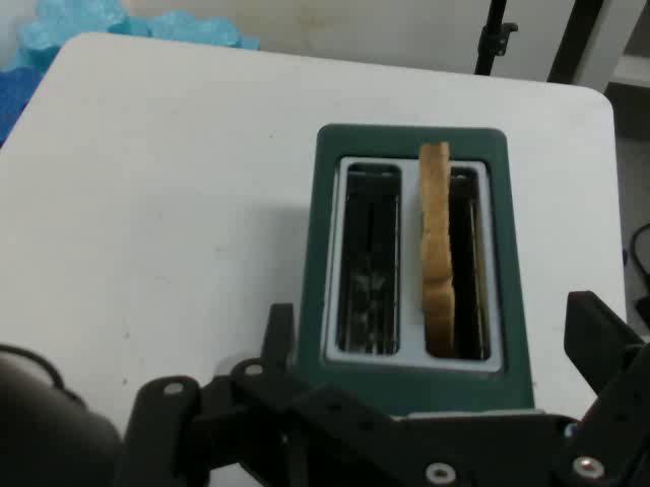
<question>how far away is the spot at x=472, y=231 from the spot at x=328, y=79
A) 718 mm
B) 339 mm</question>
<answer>B</answer>
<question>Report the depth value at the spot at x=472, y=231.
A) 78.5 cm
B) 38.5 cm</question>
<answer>B</answer>
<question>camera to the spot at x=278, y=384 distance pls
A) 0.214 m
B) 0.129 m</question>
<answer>B</answer>
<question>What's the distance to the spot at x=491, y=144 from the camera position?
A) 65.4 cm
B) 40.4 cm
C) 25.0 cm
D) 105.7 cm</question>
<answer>B</answer>
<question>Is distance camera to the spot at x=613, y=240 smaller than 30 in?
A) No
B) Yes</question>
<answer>B</answer>
